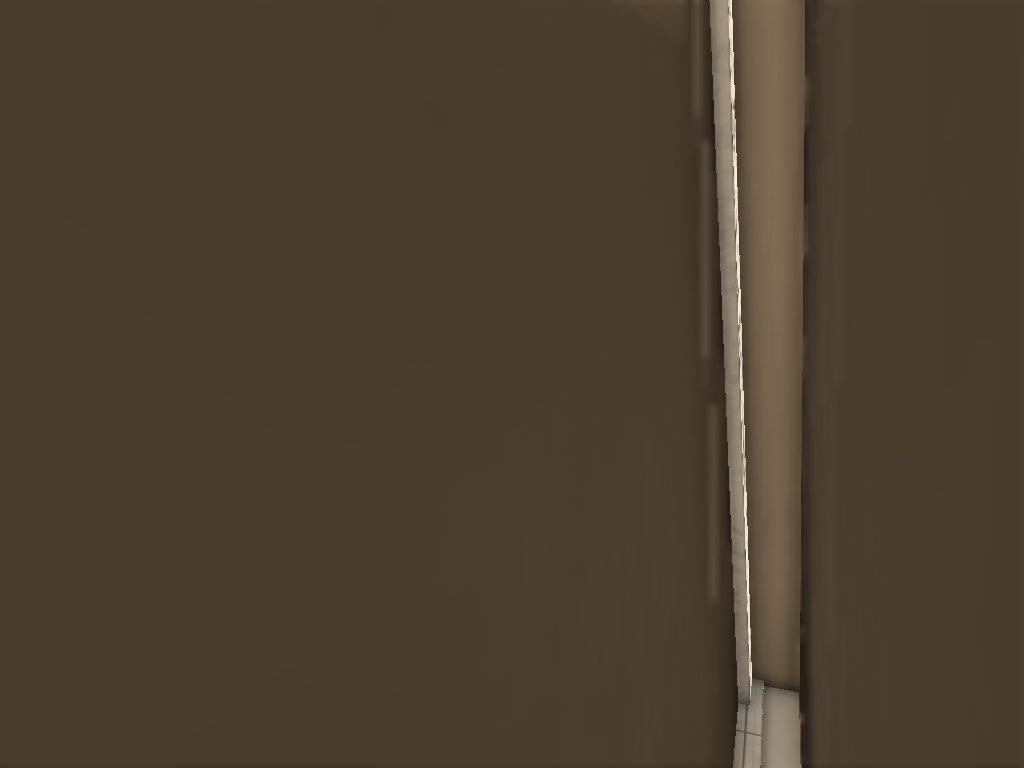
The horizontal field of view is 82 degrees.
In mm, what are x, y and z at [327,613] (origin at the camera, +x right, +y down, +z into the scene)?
(-35, 44, 112)

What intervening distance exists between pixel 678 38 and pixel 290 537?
1.695ft

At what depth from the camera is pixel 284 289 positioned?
103 mm

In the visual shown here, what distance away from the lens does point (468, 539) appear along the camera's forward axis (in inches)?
6.38

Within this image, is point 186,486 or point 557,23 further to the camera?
point 557,23

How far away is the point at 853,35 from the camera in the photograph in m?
0.201

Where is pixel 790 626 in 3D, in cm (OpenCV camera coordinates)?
(47.9, 41.7, 101.8)

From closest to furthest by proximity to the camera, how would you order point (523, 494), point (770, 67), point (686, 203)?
point (523, 494), point (686, 203), point (770, 67)

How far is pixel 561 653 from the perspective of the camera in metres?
0.229

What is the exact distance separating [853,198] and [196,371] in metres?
0.208

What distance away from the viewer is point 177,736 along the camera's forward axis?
0.085 metres

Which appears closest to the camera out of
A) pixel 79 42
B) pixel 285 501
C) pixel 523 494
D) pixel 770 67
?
pixel 79 42

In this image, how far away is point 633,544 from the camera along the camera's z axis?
1.103 ft

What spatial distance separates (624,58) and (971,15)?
279 mm

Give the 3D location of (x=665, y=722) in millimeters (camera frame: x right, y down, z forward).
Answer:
(110, 243, 424)

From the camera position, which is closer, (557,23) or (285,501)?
(285,501)

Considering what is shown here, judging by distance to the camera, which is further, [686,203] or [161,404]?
[686,203]

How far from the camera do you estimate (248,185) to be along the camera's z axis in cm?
9.6

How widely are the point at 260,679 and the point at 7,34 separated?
0.095 meters

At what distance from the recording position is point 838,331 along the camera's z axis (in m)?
0.261

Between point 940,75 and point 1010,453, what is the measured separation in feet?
0.199

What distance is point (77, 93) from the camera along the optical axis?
0.239 ft

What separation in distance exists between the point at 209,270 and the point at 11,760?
0.065 meters
